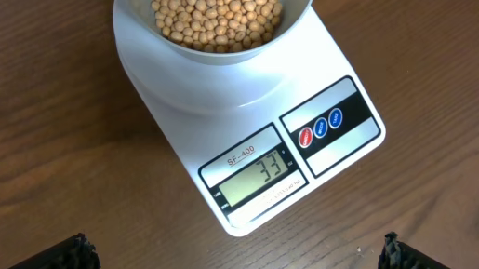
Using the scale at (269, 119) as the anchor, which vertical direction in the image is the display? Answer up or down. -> down
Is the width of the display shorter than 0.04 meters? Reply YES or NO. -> YES
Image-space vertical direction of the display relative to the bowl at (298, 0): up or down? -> down
